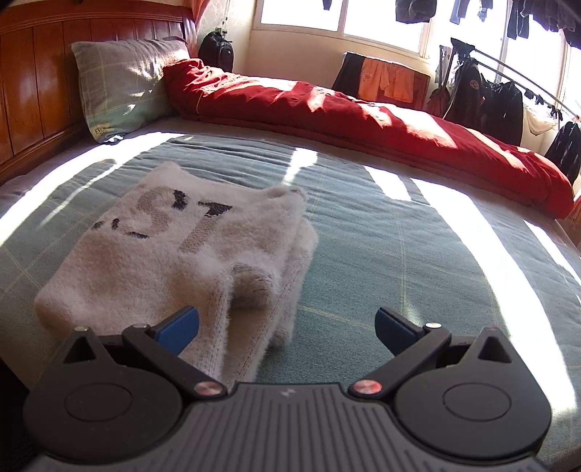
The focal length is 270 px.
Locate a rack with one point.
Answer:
(514,70)

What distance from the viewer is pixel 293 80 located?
6.933ft

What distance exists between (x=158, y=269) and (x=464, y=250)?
19.15 inches

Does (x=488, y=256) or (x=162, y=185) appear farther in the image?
(x=488, y=256)

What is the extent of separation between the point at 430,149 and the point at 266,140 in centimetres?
51.0

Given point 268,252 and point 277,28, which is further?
point 277,28

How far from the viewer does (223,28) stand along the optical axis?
1.495 metres

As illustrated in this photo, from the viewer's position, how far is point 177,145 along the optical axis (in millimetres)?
662

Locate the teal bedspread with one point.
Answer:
[381,236]

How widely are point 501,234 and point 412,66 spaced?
2.108m

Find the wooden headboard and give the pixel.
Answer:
(55, 73)

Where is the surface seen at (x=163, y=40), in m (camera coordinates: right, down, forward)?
(-0.548, -0.904, 0.849)

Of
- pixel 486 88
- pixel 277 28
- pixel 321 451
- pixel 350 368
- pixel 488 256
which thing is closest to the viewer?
pixel 321 451

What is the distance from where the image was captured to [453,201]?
602mm

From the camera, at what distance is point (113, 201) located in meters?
0.391

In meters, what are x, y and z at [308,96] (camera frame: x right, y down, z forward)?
(0.075, -0.523, 0.857)

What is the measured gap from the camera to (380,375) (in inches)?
2.59

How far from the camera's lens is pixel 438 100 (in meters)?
1.599

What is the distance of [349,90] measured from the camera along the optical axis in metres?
1.609

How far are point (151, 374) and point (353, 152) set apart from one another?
0.805 meters
